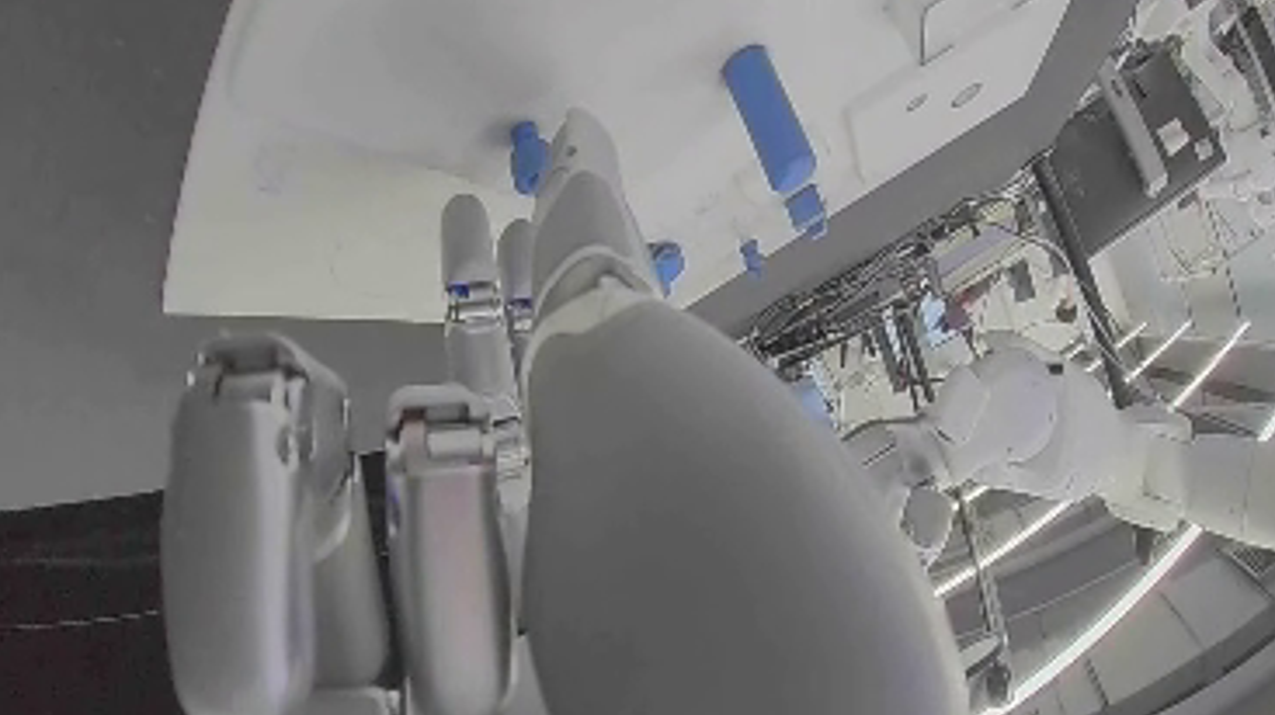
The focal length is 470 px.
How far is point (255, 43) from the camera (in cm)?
7.8
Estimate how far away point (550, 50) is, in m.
0.127
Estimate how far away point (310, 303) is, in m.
0.176
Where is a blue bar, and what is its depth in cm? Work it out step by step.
Position in the image: (786, 161)
Opposite edges: (740, 54), (800, 187)
Span in pixels = sqrt((800 - 740)**2 + (187 - 54)**2) = 146 px
Actual span ~ 4.3 cm
Distance = focal length * actual span / span in pixels = 470 * 4.3 / 146 = 13.8 cm
